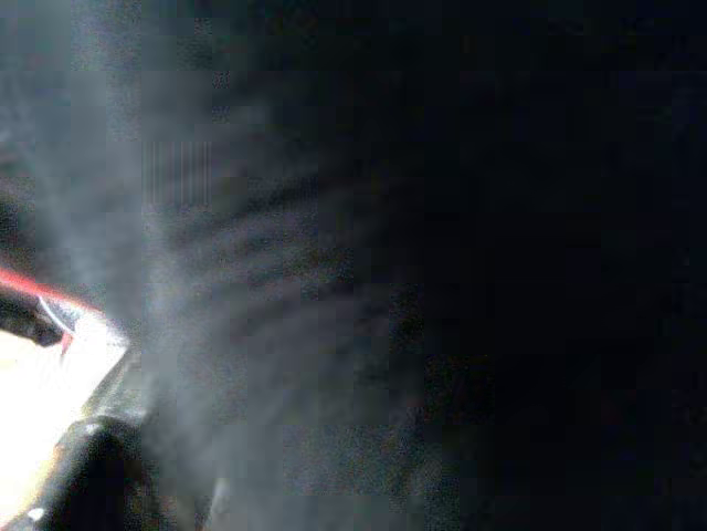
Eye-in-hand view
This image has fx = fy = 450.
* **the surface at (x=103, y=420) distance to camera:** 6.3 centimeters
